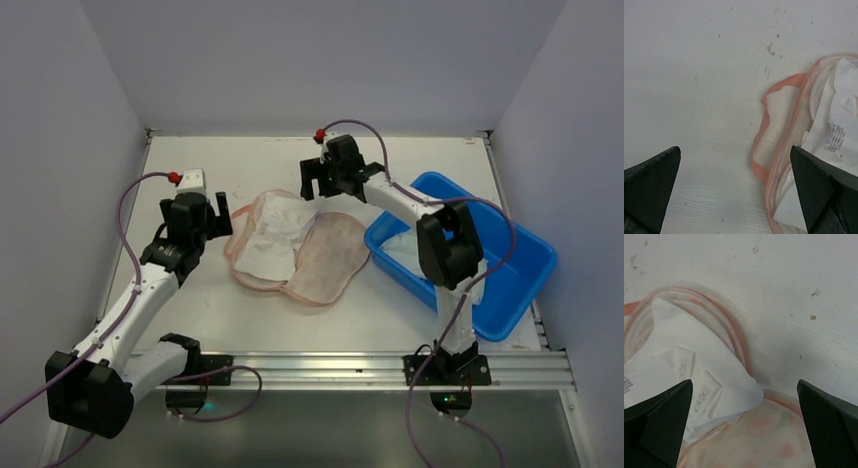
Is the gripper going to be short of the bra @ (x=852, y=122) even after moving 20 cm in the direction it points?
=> No.
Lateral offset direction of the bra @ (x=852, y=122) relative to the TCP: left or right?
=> Pretty sure it's right.
